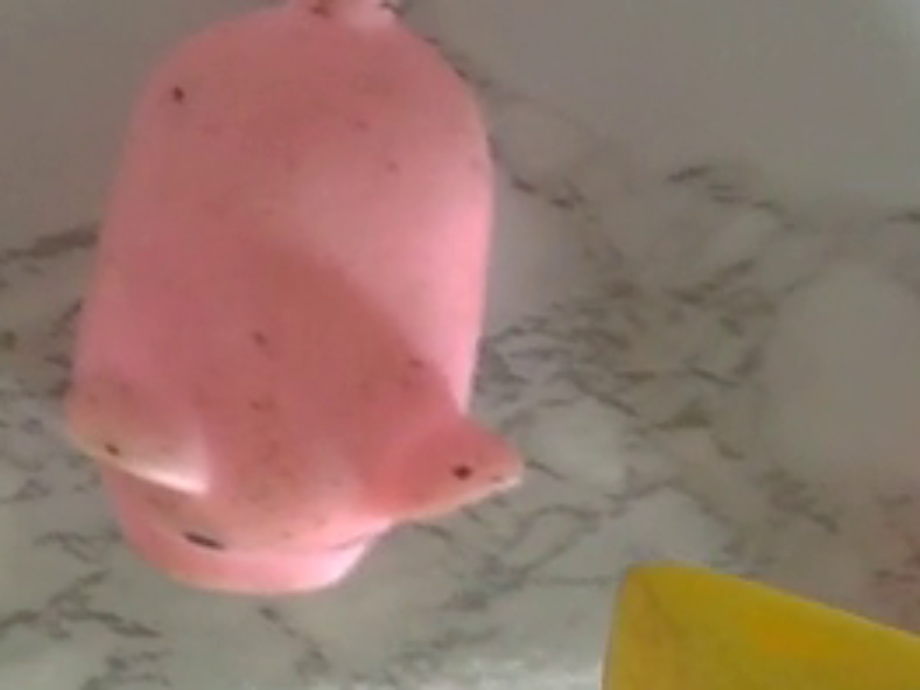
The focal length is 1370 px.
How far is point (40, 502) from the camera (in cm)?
12.0
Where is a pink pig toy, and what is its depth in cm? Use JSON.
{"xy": [285, 295], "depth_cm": 9.4}
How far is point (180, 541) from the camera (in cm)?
10.3
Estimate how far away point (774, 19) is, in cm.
12.5
